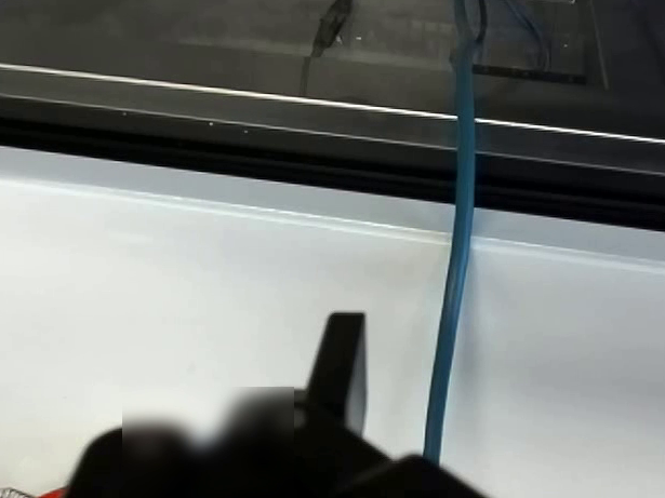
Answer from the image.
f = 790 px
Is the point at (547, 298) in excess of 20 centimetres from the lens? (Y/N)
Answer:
Y
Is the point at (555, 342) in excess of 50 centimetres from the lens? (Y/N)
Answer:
N
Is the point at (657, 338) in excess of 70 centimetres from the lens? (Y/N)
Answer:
N
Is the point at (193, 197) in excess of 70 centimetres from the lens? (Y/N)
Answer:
N
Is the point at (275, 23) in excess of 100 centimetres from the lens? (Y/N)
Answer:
N
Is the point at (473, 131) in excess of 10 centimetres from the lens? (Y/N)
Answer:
Y
